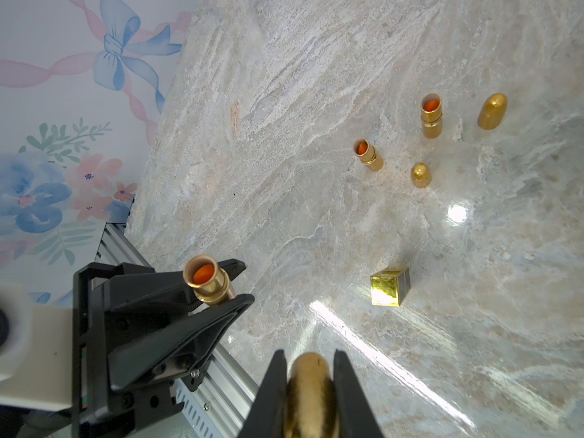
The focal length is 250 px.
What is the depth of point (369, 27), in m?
0.304
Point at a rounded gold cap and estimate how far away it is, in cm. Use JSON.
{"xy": [311, 383], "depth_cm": 7.5}
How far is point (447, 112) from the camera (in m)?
0.259
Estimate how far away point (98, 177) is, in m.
0.513
